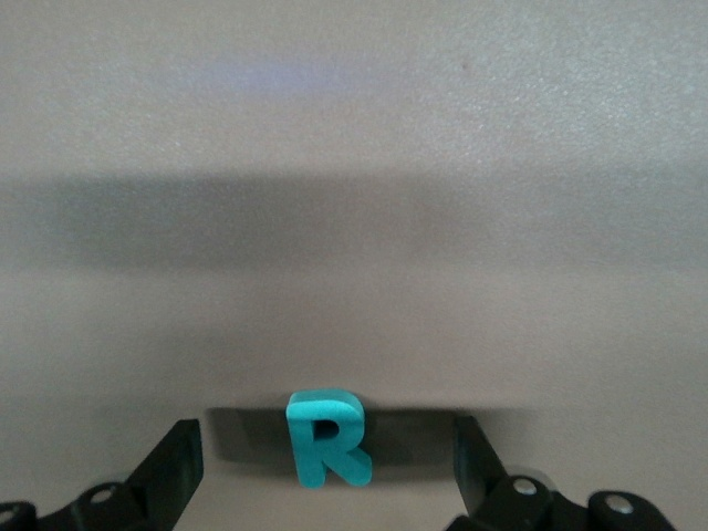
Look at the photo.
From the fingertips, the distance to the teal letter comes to 0.027 meters.
